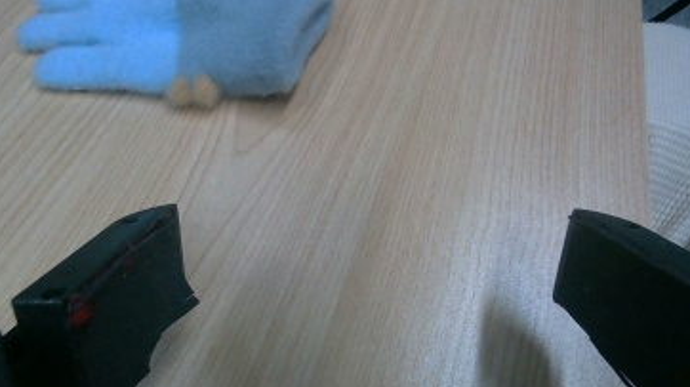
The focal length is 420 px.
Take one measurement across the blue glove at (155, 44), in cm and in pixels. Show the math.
True span ≈ 12.2 cm
Edge pixels: (20, 44), (315, 44)
Apparent span = 315 - 20 = 295 px
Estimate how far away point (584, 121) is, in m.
0.14
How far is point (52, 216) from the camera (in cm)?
12.9
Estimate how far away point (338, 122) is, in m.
0.14
